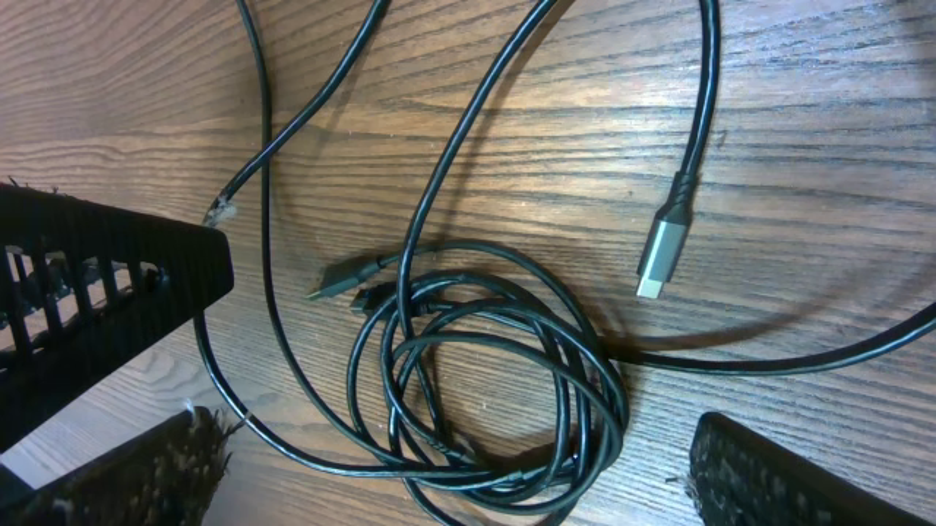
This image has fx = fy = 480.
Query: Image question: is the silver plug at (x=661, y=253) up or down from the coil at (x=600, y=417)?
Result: up
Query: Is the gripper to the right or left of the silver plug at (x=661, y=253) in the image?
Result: left
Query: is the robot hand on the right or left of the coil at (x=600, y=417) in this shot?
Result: left
